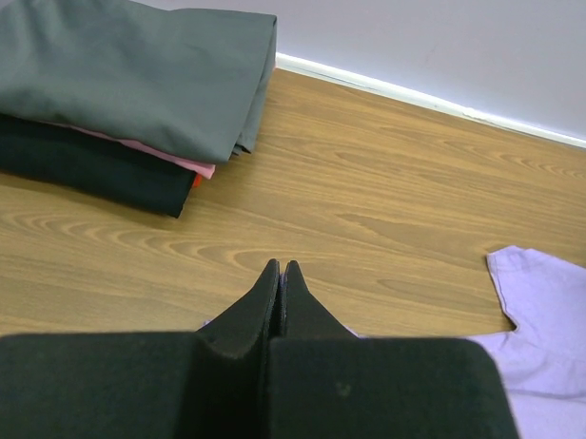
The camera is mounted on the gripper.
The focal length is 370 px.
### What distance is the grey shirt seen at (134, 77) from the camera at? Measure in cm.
33.4 cm, roughly.

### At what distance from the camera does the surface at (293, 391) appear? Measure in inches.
1.2 in.

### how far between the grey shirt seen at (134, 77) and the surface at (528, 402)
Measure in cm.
I'd say 46.1 cm.

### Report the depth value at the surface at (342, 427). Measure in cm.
Approximately 2.8 cm.

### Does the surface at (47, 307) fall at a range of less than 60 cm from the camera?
Yes.

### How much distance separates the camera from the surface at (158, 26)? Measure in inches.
Around 15.5 in.

